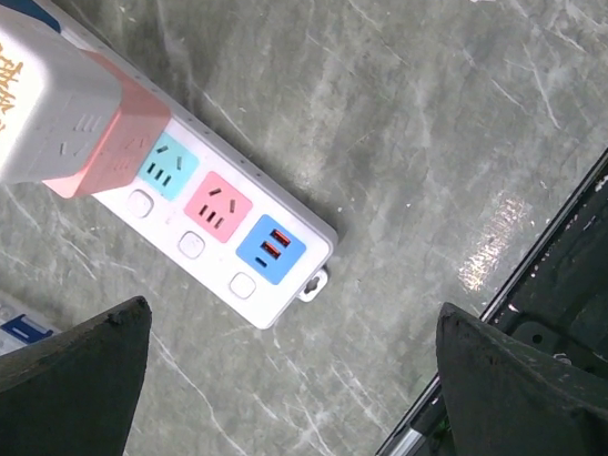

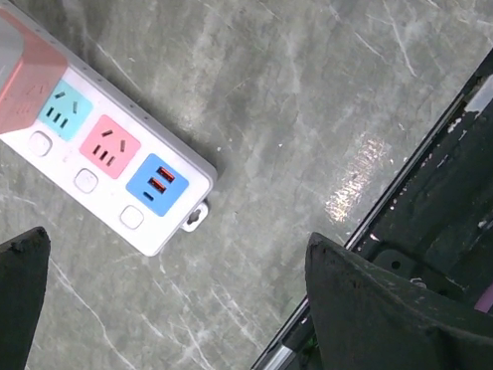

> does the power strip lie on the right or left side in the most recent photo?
Left
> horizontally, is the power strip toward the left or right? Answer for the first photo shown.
Left
